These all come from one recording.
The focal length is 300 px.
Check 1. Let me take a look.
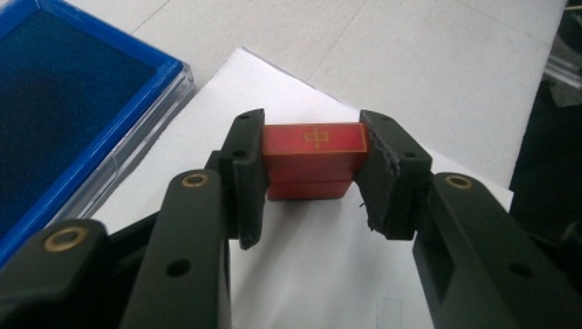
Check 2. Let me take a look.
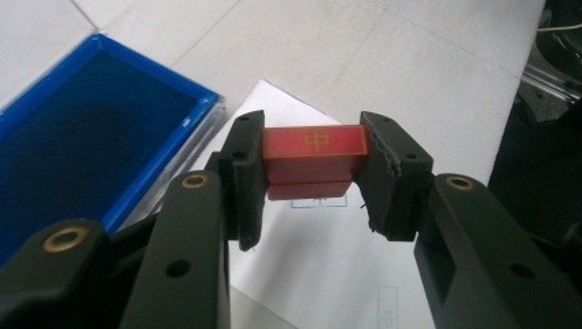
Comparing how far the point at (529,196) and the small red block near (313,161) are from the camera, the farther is the point at (529,196).
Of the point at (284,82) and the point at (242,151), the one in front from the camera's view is the point at (242,151).
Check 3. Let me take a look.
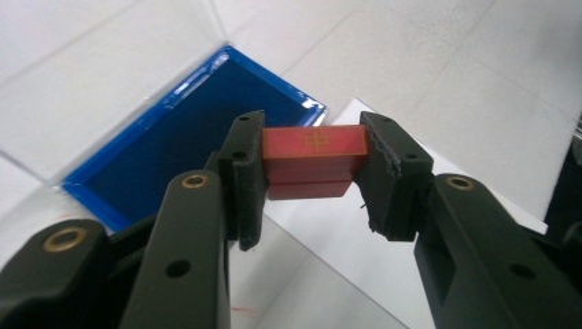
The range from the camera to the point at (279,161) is 9.8 centimeters.
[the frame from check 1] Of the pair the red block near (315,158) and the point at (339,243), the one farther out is the point at (339,243).
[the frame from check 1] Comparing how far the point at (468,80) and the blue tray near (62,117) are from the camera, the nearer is the blue tray near (62,117).
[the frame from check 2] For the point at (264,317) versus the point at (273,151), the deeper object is the point at (264,317).
